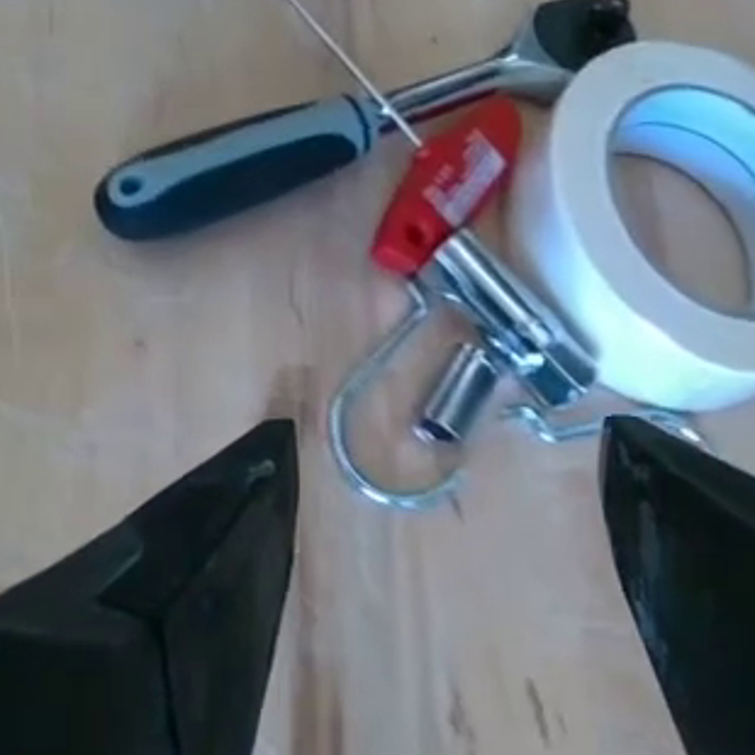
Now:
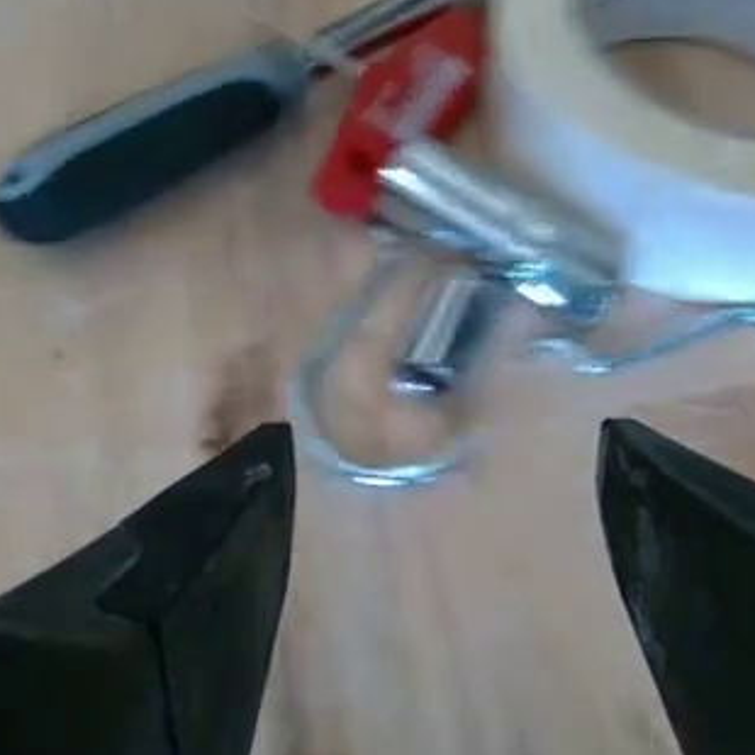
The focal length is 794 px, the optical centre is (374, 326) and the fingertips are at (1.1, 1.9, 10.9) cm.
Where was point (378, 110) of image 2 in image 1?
[436, 191]
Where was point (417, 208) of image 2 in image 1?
[450, 282]
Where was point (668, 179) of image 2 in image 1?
[643, 325]
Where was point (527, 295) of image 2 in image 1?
[519, 376]
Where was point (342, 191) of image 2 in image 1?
[394, 253]
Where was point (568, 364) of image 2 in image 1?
[536, 430]
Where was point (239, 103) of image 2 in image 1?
[325, 153]
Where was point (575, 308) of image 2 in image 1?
[552, 394]
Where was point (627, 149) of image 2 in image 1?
[622, 299]
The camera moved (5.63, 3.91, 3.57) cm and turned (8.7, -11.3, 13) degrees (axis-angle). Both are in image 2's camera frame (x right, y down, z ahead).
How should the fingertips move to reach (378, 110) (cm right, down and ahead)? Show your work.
In image 1: (436, 191)
Lens distortion: small
Corrected for the turn = (436, 191) rotated by (-8.7, 11.3, -13) degrees = (575, 281)
Parallax in x = 575 - 378 = 197 px
Pixels from centre = 575 - 374 = 201 px
Depth = (focal length * move right - pixels from centre * move ahead) / parallax = (794 * 5.63 - 201 * 3.57) / 197 = (4470.22 - 717.57) / 197 = 3752.65 / 197 = 19.0 cm
Right of the camera = (x - centre x) * depth / focal length = (378 - 374) * 19.0 / 794 = 0.1 cm
Down from the camera = (y - centre y) * depth / focal length = (110 - 326) * 19.0 / 794 = -5.2 cm
Offset = (right, down, depth) - fingertips = (0.1, -5.2, 19.0) - (1.1, 1.9, 10.9) = (-1.0, -7.1, 8.1) cm
Would the fingertips close on that exact spot? no
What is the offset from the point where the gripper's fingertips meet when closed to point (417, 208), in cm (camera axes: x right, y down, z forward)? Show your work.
In image 1: (450, 282)
Lens distortion: small
Corrected for the turn = (450, 282) rotated by (-8.7, 11.3, -13) degrees = (614, 368)
Parallax in x = 614 - 417 = 197 px
Pixels from centre = 614 - 374 = 240 px
Depth = (focal length * move right - pixels from centre * move ahead) / parallax = (794 * 5.63 - 240 * 3.57) / 197 = (4470.22 - 856.8) / 197 = 3613.42 / 197 = 18.3 cm
Right of the camera = (x - centre x) * depth / focal length = (417 - 374) * 18.3 / 794 = 1.0 cm
Down from the camera = (y - centre y) * depth / focal length = (208 - 326) * 18.3 / 794 = -2.7 cm
Offset = (right, down, depth) - fingertips = (1.0, -2.7, 18.3) - (1.1, 1.9, 10.9) = (-0.1, -4.6, 7.4) cm
Would the fingertips close on that exact spot? no
